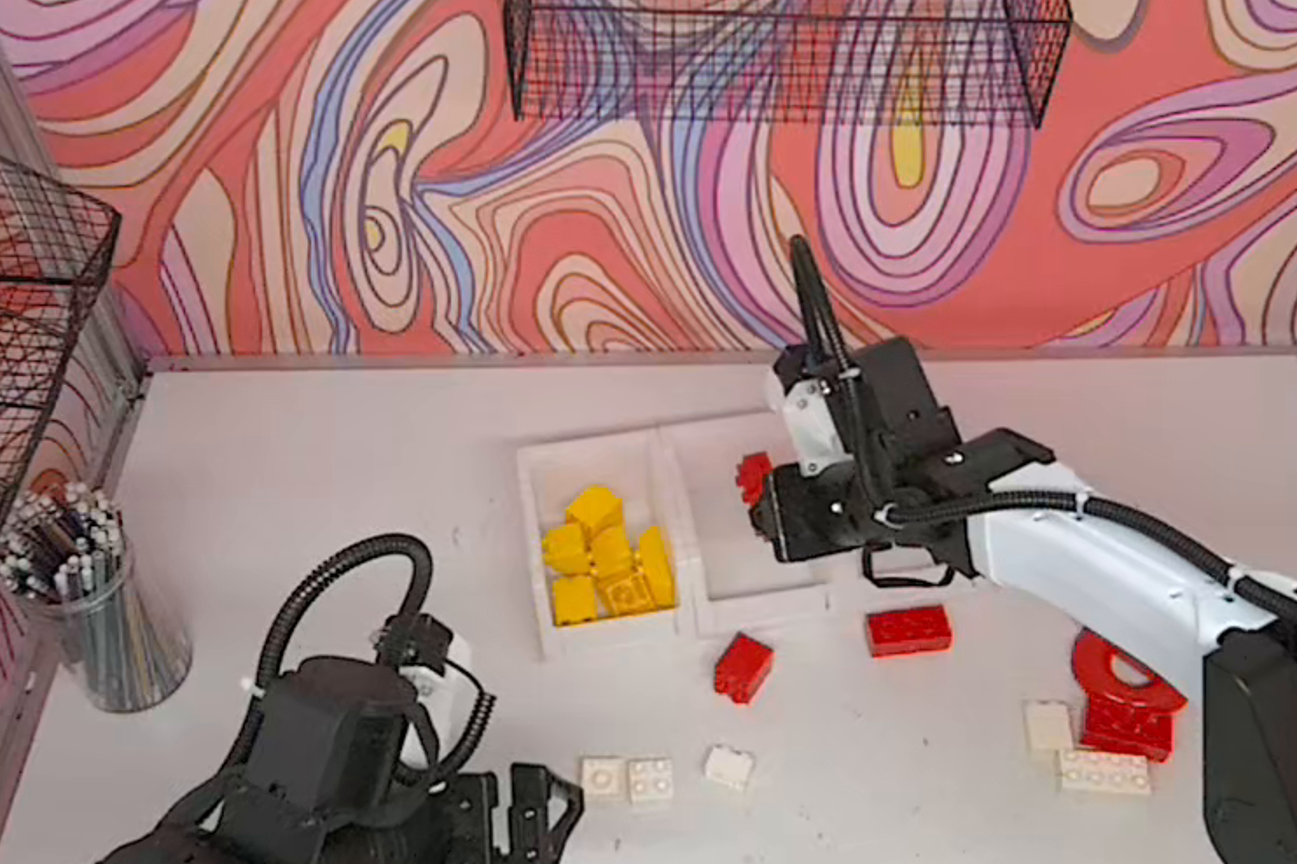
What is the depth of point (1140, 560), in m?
0.62
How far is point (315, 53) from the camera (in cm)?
104.3
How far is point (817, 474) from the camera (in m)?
0.89
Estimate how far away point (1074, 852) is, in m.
0.93
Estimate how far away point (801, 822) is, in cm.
93.7
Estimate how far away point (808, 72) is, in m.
1.07
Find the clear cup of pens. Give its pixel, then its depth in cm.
(65, 553), 88.5 cm
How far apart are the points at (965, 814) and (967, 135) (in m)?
0.58
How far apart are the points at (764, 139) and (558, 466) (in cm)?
33.7
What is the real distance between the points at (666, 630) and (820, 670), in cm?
12.8
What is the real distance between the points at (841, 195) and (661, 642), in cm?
44.4
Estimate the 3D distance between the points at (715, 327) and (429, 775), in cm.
69.1
